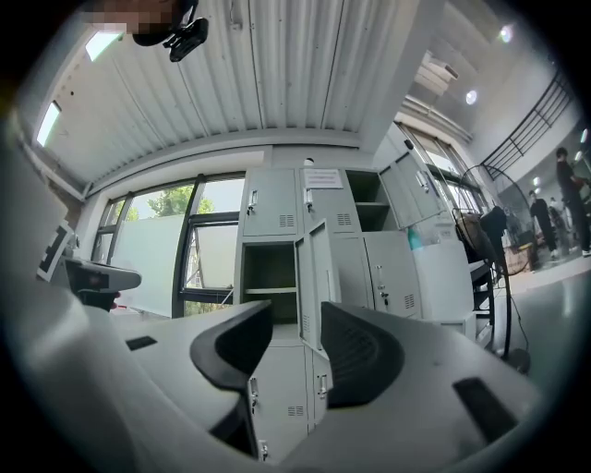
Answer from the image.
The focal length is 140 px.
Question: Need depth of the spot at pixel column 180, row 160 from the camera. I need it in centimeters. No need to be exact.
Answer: 145

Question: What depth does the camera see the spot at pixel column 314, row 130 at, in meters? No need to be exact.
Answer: 1.49

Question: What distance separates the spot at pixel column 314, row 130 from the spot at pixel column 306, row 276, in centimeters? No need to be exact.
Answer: 174

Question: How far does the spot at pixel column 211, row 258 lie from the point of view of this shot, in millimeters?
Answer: 1498

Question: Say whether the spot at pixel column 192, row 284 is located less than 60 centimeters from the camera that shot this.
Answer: nope

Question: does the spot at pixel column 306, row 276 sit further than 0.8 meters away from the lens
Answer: nope

